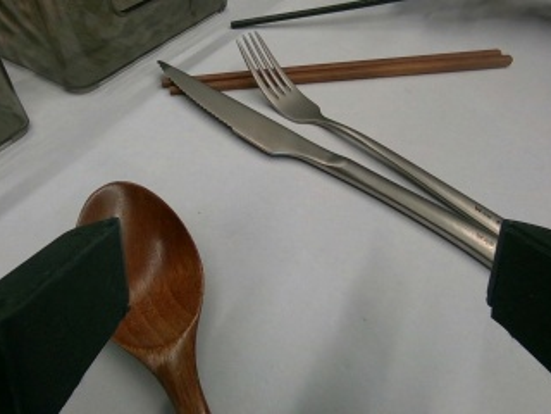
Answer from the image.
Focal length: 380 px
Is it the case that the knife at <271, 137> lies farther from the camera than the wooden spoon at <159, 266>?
Yep
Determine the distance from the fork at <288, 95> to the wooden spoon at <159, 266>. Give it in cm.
13.0 centimetres
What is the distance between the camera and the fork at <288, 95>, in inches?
8.6 inches
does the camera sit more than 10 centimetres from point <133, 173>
Yep
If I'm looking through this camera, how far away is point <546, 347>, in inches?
2.7 inches
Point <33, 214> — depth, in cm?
15.4 centimetres
